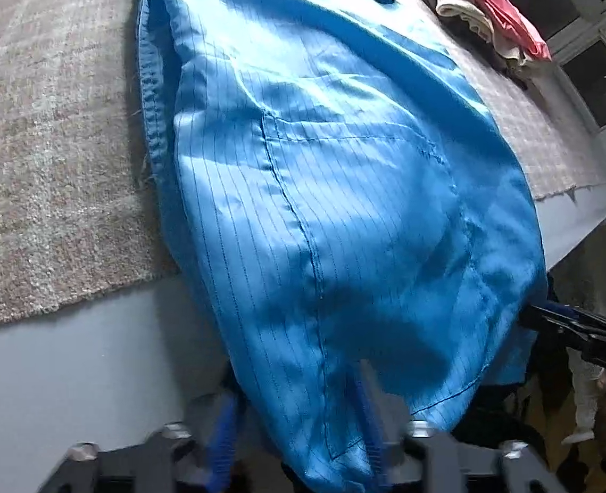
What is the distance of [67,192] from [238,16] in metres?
0.129

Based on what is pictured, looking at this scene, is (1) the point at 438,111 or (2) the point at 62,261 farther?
(1) the point at 438,111

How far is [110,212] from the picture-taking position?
115 mm

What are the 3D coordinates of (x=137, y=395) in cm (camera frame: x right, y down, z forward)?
(-6.1, 5.2, 9.8)

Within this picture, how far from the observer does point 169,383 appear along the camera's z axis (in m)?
0.105

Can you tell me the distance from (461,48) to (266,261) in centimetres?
41.7

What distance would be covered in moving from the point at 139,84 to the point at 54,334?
12.5cm

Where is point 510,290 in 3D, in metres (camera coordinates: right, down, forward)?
(0.119, 0.023, 0.159)

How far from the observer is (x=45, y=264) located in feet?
0.320

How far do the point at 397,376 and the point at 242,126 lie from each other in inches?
4.37

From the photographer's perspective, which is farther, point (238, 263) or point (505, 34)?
point (505, 34)

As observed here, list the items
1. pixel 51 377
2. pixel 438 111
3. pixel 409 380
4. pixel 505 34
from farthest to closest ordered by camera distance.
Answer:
pixel 505 34
pixel 438 111
pixel 409 380
pixel 51 377

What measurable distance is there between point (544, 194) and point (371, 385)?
12.42 inches

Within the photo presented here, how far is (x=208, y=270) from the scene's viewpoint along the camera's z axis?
89 mm

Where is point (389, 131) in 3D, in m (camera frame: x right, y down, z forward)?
(0.040, -0.054, 0.142)

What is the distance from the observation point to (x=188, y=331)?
0.113 m

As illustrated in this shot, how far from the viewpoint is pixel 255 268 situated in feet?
0.298

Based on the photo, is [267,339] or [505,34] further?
[505,34]

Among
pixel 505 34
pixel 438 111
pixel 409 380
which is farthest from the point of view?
pixel 505 34

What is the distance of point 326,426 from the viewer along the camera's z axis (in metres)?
0.096

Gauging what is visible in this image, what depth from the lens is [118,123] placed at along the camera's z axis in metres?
0.128

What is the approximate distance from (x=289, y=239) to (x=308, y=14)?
6.49 inches

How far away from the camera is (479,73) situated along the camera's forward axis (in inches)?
12.56
